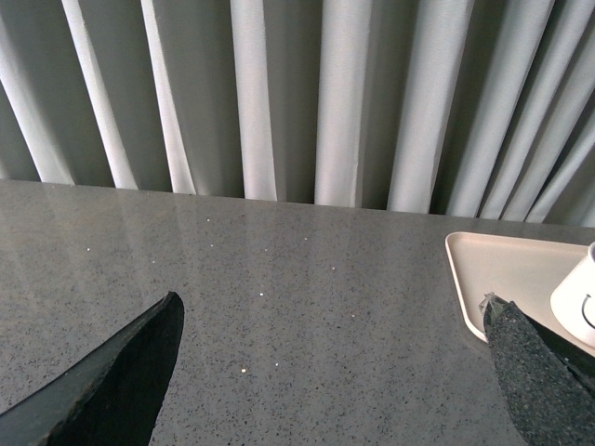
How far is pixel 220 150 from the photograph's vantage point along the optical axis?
0.674 metres

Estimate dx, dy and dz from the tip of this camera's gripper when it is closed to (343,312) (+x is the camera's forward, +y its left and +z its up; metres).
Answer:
(0.338, -0.047, -0.079)

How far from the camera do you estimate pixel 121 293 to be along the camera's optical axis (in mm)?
464

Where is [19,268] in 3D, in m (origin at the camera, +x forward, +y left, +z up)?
(0.506, 0.381, -0.055)

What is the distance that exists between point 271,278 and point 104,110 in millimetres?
404

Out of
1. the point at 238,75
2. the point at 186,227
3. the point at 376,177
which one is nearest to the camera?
the point at 238,75

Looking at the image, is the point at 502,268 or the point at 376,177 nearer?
the point at 502,268

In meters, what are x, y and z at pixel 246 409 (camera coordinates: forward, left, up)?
(0.333, 0.045, -0.163)

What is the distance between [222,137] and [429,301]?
439 mm

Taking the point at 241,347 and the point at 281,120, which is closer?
the point at 241,347

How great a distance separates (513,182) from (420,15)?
301 mm

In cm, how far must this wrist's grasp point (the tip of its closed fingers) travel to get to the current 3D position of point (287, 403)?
27.5

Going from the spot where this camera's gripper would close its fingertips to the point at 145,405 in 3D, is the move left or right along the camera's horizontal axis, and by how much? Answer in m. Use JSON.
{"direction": "left", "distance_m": 0.042}

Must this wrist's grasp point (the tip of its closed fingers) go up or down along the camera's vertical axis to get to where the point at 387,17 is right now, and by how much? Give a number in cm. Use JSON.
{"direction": "up", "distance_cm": 31.3}

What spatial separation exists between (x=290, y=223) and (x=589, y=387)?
1.833 feet

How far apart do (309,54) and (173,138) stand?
261 mm

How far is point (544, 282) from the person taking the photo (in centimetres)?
49.3

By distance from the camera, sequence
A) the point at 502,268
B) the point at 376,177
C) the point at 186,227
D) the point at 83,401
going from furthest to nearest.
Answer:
the point at 376,177
the point at 186,227
the point at 502,268
the point at 83,401

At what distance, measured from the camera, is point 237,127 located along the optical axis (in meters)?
0.648

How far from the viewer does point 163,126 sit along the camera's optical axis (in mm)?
618

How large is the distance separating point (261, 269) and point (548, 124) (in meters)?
0.466

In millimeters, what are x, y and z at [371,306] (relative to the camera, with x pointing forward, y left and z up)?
(450, -91, -95)

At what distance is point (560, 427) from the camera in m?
0.074

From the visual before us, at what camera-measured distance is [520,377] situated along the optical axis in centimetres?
8.4

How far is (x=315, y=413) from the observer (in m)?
0.330

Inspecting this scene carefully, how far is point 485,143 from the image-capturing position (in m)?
0.567
